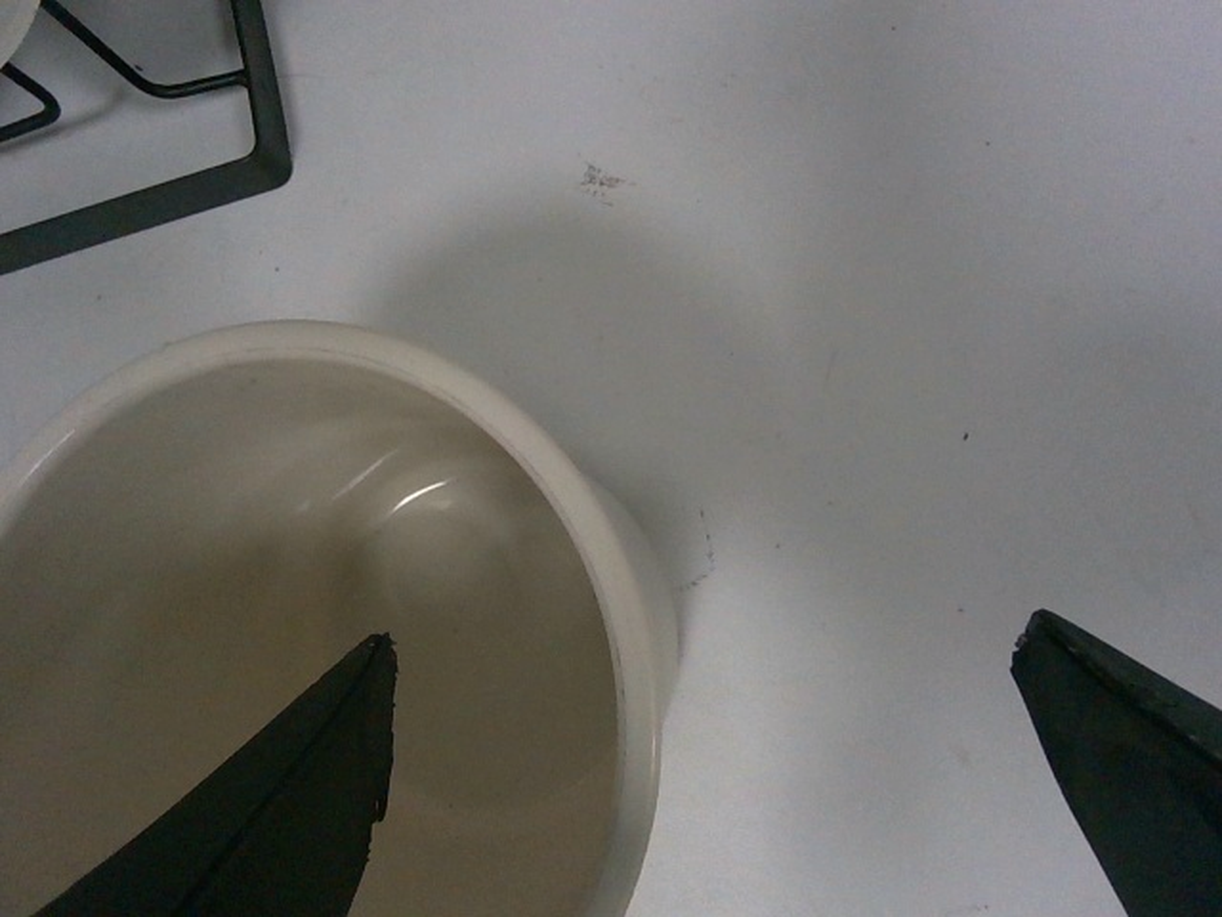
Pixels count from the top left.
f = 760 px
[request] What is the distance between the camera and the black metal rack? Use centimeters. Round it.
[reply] 19cm
